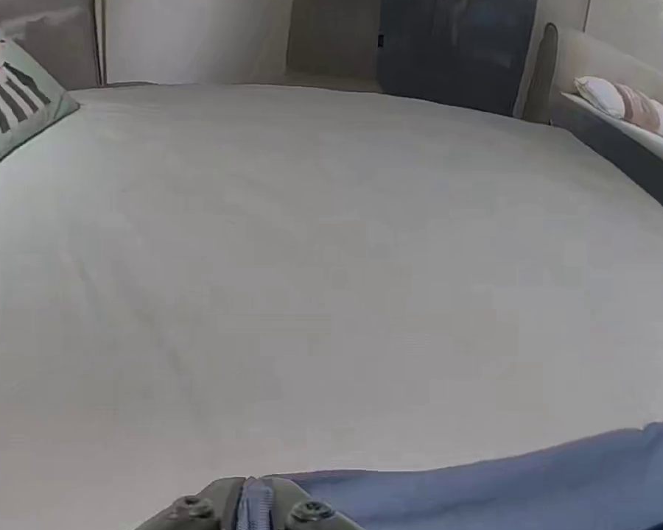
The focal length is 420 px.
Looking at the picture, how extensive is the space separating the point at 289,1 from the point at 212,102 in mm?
1778

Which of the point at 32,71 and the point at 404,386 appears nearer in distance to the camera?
the point at 404,386

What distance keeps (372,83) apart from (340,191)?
1.286m

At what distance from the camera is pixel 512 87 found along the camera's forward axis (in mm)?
2734

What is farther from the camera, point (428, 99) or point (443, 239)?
point (428, 99)

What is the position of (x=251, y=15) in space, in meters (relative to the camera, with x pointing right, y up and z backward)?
(-0.413, 1.491, -2.189)

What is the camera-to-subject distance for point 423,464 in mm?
257

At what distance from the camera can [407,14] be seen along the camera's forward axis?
2358mm

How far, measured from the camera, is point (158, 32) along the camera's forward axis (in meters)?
2.105

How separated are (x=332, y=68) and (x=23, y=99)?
130.8 centimetres

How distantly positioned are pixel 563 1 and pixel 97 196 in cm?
324.9

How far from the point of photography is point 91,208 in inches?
18.15

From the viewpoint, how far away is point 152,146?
0.638 metres

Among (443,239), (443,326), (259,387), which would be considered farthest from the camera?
(443,239)

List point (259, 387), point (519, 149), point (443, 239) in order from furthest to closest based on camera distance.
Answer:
point (519, 149), point (443, 239), point (259, 387)

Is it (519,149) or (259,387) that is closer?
(259,387)

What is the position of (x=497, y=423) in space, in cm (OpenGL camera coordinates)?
(13.1, -11.7, -29.2)

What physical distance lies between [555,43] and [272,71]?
1.900 meters

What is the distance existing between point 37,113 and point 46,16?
1405 millimetres

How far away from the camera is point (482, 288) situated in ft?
1.412

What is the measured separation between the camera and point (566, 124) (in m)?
2.414

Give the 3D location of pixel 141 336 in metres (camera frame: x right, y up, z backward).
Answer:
(-0.152, -0.056, -0.308)

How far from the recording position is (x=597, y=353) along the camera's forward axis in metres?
0.376
